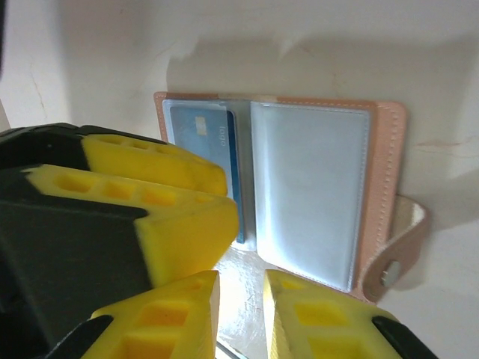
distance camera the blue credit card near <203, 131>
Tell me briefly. Estimated at 17.5 centimetres.
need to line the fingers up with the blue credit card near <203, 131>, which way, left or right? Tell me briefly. Left, judging by the image.
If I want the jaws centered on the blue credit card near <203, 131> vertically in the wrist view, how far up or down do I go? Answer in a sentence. It's 1.9 centimetres up.
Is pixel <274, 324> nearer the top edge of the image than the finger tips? No.
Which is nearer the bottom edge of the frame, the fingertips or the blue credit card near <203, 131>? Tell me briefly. The fingertips are closer to the bottom edge than the blue credit card near <203, 131>.
